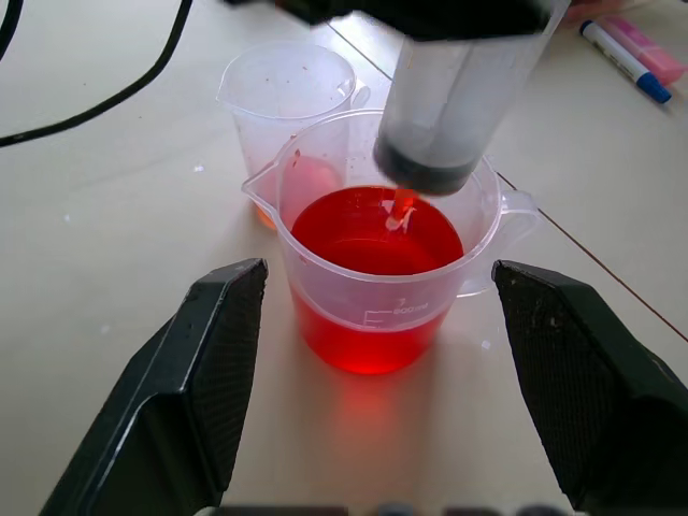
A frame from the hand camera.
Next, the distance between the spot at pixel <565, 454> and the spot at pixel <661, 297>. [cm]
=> 24.9 centimetres
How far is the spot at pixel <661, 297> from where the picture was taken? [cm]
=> 26.0 centimetres
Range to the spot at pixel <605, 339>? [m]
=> 0.065 metres
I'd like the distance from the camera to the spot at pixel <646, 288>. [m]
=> 0.264 metres
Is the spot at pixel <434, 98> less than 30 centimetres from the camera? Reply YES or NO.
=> YES
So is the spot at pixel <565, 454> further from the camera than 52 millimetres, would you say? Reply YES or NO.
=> YES
